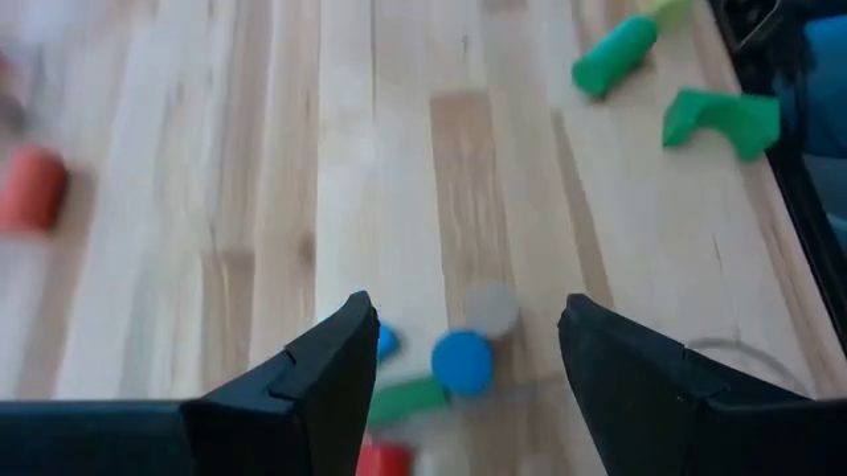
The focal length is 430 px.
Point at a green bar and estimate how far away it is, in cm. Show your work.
Location: (402, 396)
Edge pixels: (400, 383), (409, 416)
Size in pixels = √((409 − 400)² + (416 − 383)²) = 34 px
Real size ≈ 1.9 cm
Depth = focal length × real size ÷ size in pixels = 430 × 1.9 ÷ 34 = 24.0 cm
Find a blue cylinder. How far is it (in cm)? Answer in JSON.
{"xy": [462, 360], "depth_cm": 20.7}
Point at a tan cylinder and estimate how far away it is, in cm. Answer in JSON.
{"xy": [492, 311], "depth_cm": 21.5}
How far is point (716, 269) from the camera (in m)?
0.272
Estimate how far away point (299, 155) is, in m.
0.323
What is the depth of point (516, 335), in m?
0.268
